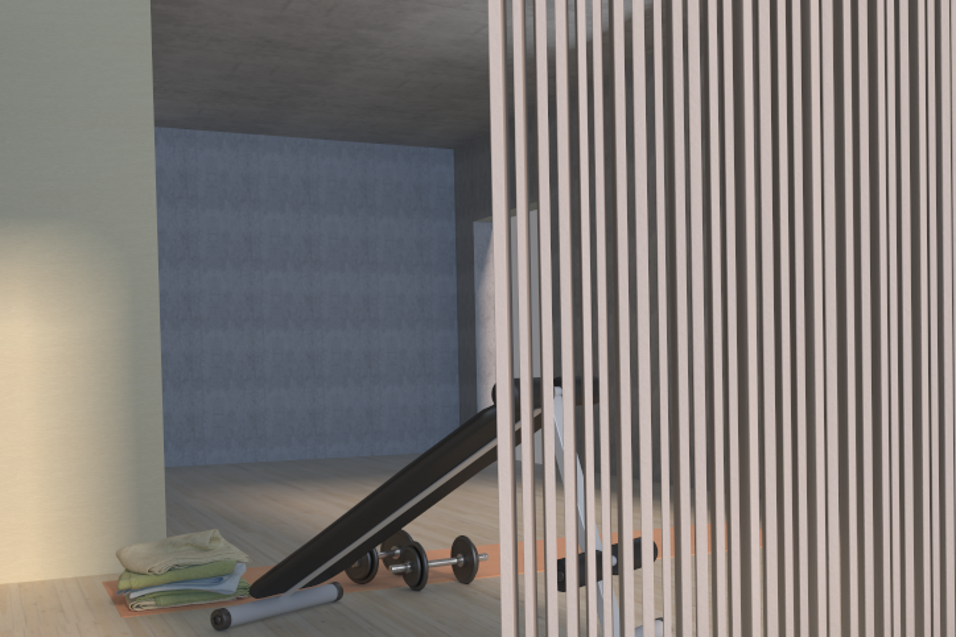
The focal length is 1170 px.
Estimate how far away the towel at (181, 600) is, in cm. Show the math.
Opposite edges: (128, 604), (248, 592)
Actual span ≈ 41.4 cm
Span in pixels = √((248 − 128)² + (604 − 592)²) = 121 px
Distance = focal length × actual span ÷ span in pixels = 1170 × 41.4 ÷ 121 = 400.3 cm
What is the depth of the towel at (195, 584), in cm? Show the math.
Opposite edges: (129, 599), (246, 568)
Actual span ≈ 41.3 cm
Span in pixels = √((246 − 129)² + (599 − 568)²) = 121 px
Distance = focal length × actual span ÷ span in pixels = 1170 × 41.3 ÷ 121 = 399.3 cm
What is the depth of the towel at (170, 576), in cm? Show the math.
Opposite edges: (118, 581), (233, 569)
Actual span ≈ 39.7 cm
Span in pixels = √((233 − 118)² + (581 − 569)²) = 116 px
Distance = focal length × actual span ÷ span in pixels = 1170 × 39.7 ÷ 116 = 400.4 cm
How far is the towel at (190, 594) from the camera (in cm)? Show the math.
Opposite edges: (134, 599), (249, 587)
Actual span ≈ 40.0 cm
Span in pixels = √((249 − 134)² + (599 − 587)²) = 116 px
Distance = focal length × actual span ÷ span in pixels = 1170 × 40.0 ÷ 116 = 403.4 cm
